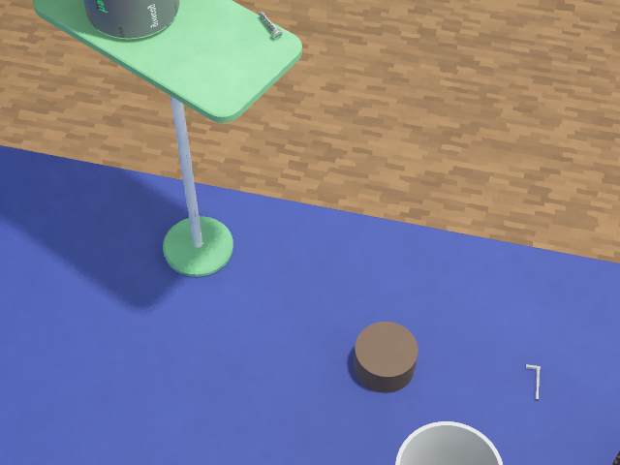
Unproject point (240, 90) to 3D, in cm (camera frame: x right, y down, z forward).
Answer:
(-4.6, -9.5, 73.5)

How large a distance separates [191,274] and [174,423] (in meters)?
0.143

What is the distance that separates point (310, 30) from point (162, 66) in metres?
1.395

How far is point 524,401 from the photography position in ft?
3.010

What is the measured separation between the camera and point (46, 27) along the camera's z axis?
2.114 meters

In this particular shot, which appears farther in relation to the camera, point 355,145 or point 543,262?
point 355,145

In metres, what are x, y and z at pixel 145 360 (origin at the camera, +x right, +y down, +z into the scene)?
(-0.141, 0.110, 0.939)

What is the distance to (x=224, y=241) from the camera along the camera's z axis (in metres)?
1.000

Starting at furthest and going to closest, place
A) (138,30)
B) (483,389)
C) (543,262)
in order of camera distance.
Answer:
(543,262), (483,389), (138,30)

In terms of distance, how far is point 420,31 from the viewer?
2.110m

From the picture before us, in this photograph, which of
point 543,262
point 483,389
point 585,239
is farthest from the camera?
point 585,239

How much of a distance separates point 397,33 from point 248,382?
1.303 m

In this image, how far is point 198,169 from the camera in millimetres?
1916

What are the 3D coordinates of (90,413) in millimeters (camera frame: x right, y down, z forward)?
(-183, 150, 911)

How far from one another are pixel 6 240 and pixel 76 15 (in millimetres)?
307

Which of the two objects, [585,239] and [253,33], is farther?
[585,239]

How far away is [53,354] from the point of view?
94.3 centimetres

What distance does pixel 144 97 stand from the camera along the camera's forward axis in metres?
2.012

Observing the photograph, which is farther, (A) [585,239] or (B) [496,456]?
(A) [585,239]

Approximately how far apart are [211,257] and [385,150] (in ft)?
3.246

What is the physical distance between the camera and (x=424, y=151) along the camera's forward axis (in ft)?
6.362

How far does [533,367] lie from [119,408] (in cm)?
35.1

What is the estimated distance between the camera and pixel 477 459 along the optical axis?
2.705 feet
